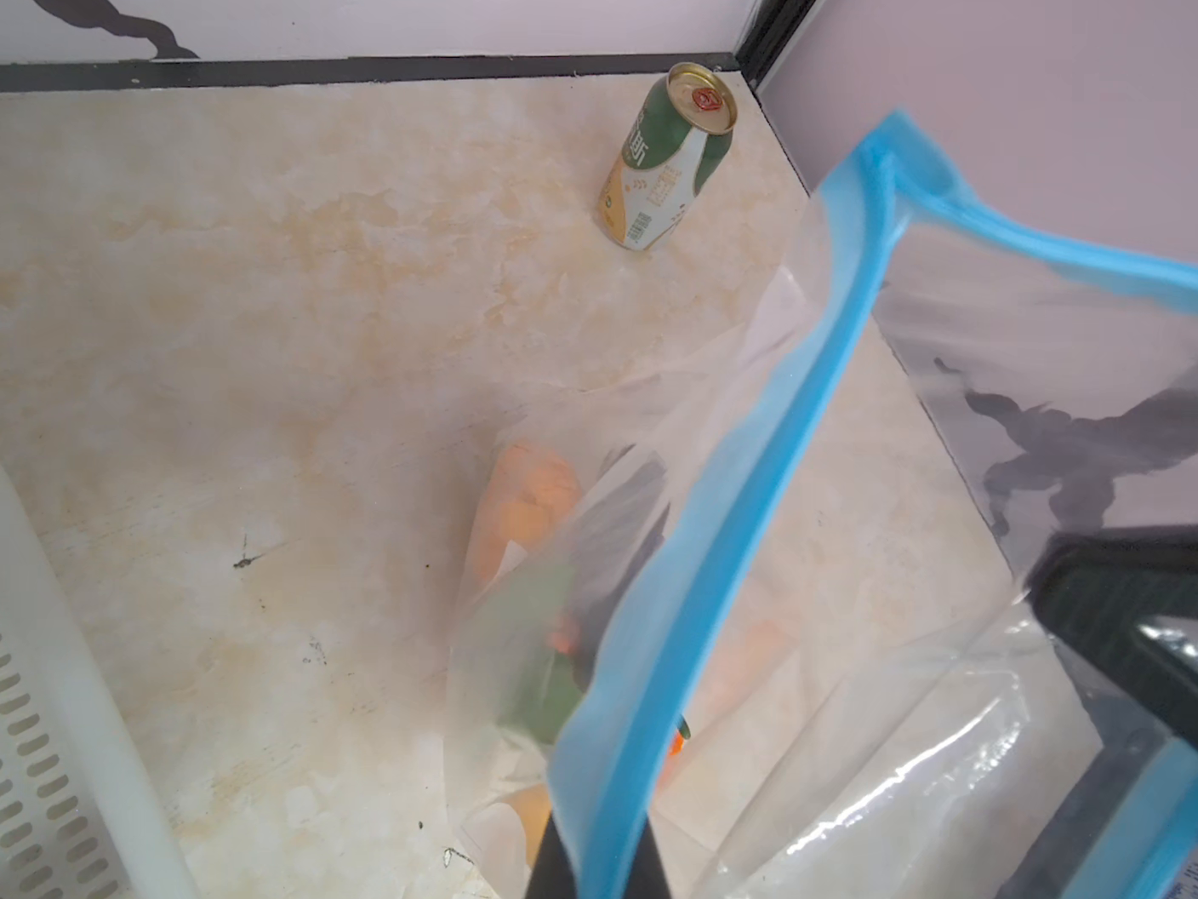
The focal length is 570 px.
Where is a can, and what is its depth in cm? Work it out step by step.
Location: (681, 135)
Endpoints: (626, 138), (708, 178)
Span in pixels = √((708 - 626)² + (178 - 138)²) = 91 px
Real span ≈ 6.3 cm
Depth = focal length × real span / span in pixels = 570 × 6.3 / 91 = 39.5 cm
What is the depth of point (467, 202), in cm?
42.5
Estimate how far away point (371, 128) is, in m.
0.413
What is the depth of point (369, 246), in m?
0.385
